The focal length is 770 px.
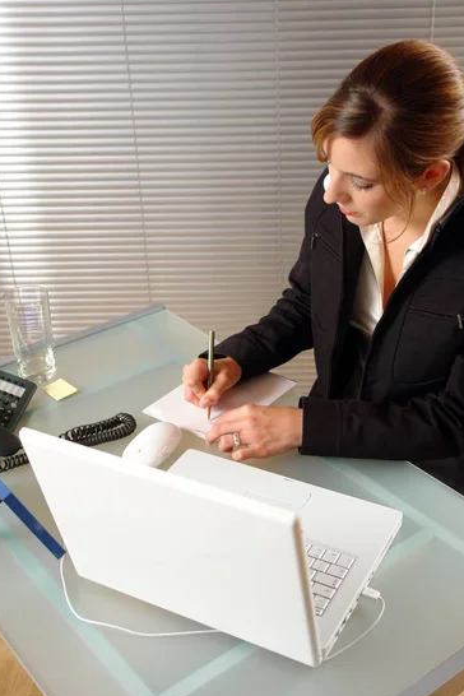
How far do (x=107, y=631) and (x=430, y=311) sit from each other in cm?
74

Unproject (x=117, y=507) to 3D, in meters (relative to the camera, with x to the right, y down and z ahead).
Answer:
(-0.13, 0.18, 0.85)

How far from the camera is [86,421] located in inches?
53.4

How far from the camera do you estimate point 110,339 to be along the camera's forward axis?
1640 mm

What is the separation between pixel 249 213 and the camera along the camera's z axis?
8.08ft

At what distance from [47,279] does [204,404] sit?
4.62 feet

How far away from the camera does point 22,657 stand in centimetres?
92

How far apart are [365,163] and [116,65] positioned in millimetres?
1294

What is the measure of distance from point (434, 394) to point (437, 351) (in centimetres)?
8

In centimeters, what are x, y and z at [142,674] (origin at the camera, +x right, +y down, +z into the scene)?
(-10, 38, 90)

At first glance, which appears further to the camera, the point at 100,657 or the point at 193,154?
the point at 193,154

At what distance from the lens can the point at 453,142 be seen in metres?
1.20

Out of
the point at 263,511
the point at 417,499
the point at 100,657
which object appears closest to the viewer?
the point at 263,511

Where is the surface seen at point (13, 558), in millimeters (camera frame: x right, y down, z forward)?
(-303, 292, 1071)

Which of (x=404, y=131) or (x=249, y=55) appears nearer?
(x=404, y=131)

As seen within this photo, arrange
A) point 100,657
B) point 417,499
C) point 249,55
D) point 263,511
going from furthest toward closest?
point 249,55 → point 417,499 → point 100,657 → point 263,511

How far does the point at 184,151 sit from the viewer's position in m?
2.36

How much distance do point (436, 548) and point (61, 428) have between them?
0.66 metres

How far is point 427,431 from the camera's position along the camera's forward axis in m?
1.25

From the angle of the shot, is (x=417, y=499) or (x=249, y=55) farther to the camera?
(x=249, y=55)

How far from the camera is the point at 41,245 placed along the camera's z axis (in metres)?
2.51

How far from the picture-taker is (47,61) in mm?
2230

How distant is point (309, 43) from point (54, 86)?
75 centimetres
